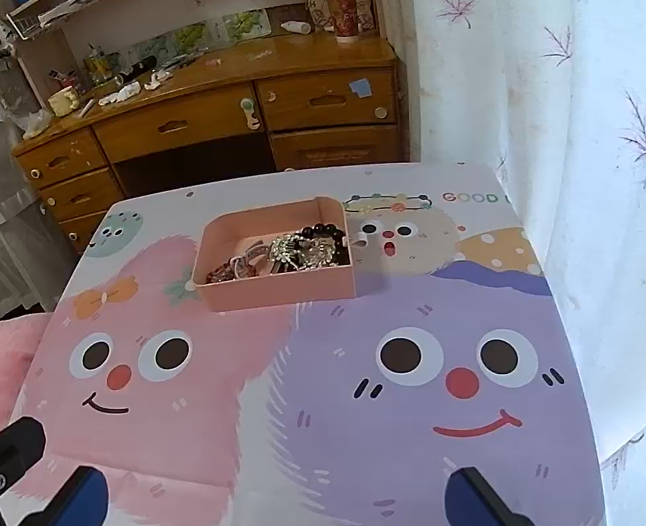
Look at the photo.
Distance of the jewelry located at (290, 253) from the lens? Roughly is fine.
about 46 cm

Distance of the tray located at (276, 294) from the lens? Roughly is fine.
about 43 cm

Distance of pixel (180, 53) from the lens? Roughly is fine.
about 134 cm

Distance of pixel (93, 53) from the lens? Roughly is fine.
about 123 cm

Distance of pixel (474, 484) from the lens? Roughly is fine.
about 9 cm

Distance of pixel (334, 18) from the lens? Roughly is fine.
about 99 cm

